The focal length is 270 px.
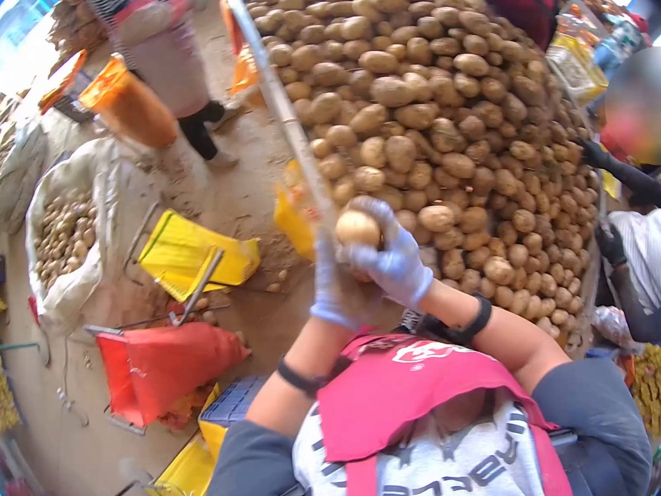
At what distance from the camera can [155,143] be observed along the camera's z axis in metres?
1.388

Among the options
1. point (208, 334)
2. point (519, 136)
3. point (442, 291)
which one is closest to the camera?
point (442, 291)

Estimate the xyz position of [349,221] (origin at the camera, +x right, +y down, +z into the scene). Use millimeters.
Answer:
(21, -29, 296)

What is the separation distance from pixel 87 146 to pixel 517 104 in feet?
6.077

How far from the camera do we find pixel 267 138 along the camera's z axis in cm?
144.8

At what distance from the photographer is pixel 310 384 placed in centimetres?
30.4

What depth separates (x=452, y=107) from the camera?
0.471 m

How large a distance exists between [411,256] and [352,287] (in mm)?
81

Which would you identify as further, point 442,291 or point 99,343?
point 99,343

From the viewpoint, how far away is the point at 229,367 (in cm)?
114.2

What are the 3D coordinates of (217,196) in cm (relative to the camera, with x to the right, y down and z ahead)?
(-64.8, -29.8, 141.8)

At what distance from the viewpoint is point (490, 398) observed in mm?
181

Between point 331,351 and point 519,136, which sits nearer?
point 331,351

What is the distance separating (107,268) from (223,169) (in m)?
0.843

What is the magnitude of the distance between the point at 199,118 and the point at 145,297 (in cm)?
99.0

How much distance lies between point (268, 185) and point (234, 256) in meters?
0.575

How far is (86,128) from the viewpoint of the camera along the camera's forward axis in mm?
1401

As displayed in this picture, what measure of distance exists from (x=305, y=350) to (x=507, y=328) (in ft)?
0.835

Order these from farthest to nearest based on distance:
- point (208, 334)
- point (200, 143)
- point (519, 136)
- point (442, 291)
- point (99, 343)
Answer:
point (200, 143) > point (208, 334) > point (99, 343) > point (519, 136) > point (442, 291)

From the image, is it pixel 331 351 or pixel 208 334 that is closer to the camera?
pixel 331 351

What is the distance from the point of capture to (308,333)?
0.312 metres

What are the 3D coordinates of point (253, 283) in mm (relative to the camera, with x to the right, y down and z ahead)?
(-400, 184, 1347)

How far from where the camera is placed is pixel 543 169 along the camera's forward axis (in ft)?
1.645
